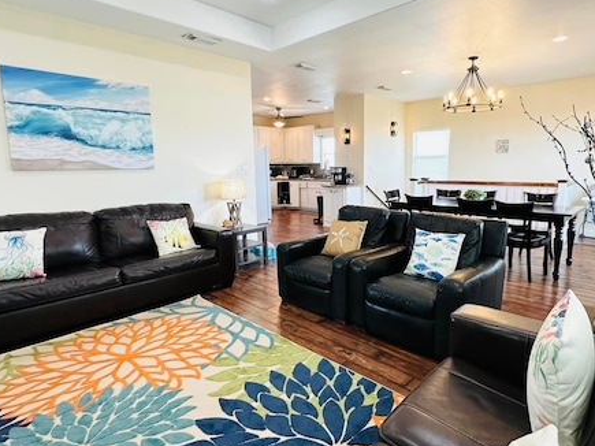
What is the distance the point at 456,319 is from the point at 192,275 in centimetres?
272

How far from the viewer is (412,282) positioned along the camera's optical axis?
102 inches

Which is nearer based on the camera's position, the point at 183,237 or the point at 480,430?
the point at 480,430

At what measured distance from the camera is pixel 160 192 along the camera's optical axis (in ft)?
14.4

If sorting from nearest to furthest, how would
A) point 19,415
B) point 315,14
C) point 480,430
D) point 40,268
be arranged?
1. point 480,430
2. point 19,415
3. point 40,268
4. point 315,14

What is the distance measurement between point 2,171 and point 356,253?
128 inches

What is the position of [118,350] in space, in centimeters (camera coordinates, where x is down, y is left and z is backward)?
(92, 127, -279)

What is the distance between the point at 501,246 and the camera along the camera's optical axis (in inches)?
103

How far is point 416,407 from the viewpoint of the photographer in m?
1.30

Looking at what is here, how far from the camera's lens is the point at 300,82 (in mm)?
6095

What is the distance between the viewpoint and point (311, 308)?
321 centimetres

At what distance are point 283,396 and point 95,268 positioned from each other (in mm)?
2102

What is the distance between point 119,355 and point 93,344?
12.9 inches

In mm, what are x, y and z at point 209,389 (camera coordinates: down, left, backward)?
(990, 505, -2262)

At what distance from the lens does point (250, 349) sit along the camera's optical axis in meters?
2.69

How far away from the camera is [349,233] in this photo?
3.30 m

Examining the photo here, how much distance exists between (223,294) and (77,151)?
80.2 inches

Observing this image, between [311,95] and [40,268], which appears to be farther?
[311,95]

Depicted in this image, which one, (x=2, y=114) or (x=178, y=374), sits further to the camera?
(x=2, y=114)

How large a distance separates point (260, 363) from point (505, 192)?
5.51 meters

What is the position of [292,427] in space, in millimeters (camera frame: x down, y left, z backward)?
(1042, 14, -1896)

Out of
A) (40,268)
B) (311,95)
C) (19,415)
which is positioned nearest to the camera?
(19,415)

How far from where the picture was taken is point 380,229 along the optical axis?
3.26 m
